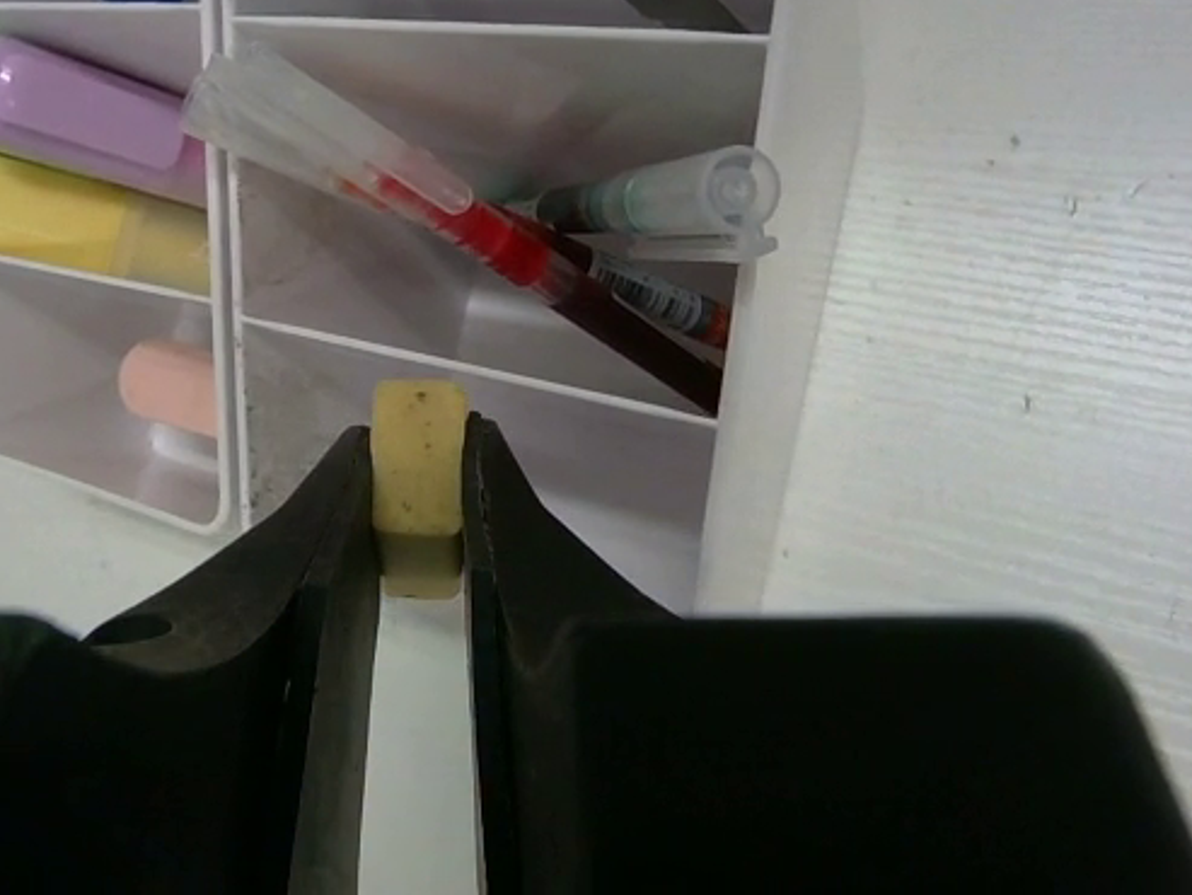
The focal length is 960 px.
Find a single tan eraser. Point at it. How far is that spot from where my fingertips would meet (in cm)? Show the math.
Where the fingertips would meet: at (425, 445), depth ~ 14.9 cm
Single tan eraser: at (414, 424), depth ~ 13.3 cm
Forward = object depth - fingertip depth = 13.3 - 14.9 = -1.6 cm
Right of the fingertips ~ -0.1 cm
Down from the fingertips ~ -0.5 cm
Total distance = sqrt(forward**2 + right**2 + down**2) = sqrt((-1.6)**2 + (-0.1)**2 + (-0.5)**2) = 1.7 cm
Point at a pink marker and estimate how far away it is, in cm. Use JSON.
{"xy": [80, 110], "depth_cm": 20.5}
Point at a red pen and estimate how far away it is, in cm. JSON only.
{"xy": [492, 235], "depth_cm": 17.3}
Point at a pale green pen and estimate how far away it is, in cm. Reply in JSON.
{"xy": [649, 192], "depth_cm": 14.5}
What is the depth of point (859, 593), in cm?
20.8
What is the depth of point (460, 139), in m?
0.18
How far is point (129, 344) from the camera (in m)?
0.28
